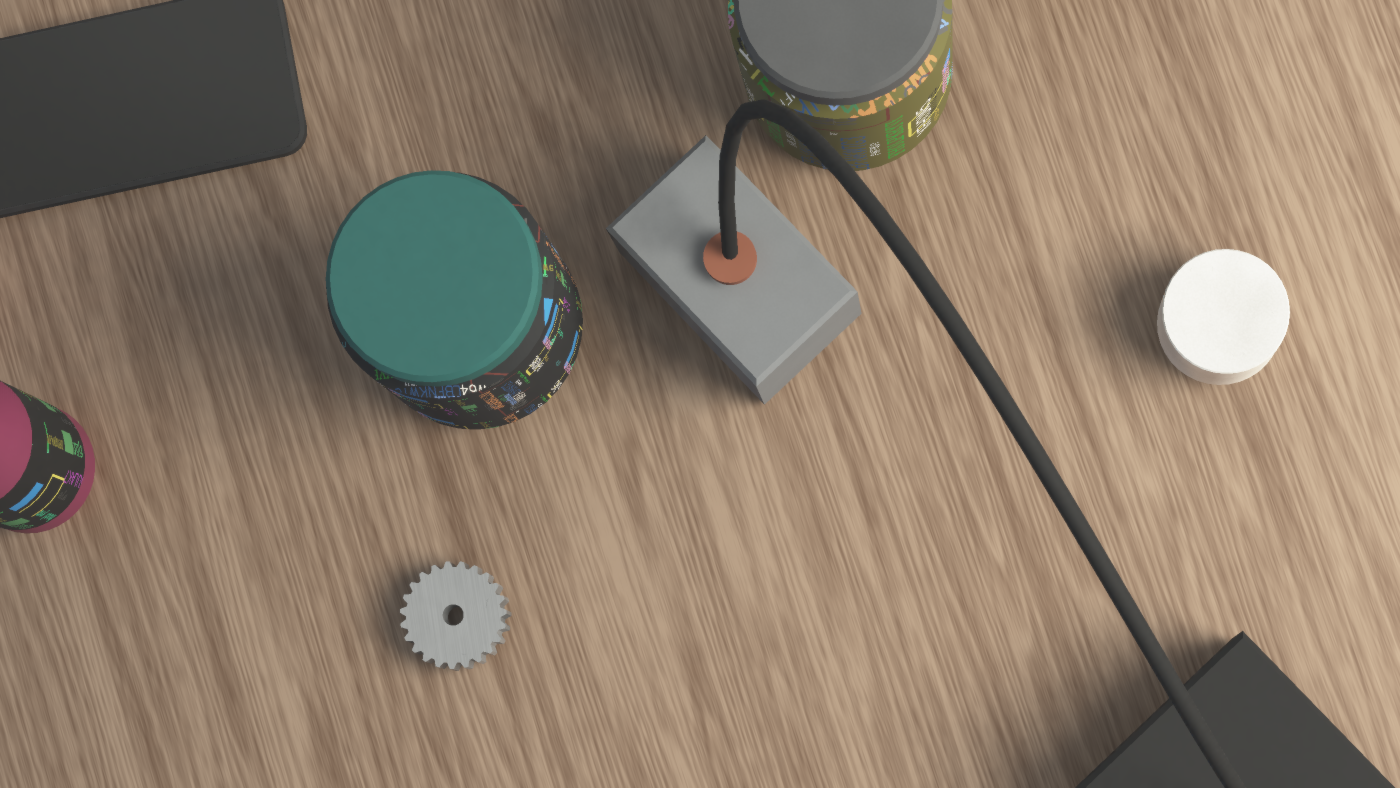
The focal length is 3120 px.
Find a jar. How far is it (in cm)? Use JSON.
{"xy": [453, 299], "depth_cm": 113.5}
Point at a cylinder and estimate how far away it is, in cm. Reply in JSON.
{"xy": [1223, 316], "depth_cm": 119.7}
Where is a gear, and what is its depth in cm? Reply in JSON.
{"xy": [437, 607], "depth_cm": 122.4}
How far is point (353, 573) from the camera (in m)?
1.242
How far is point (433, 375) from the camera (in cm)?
113.2
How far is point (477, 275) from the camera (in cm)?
113.6
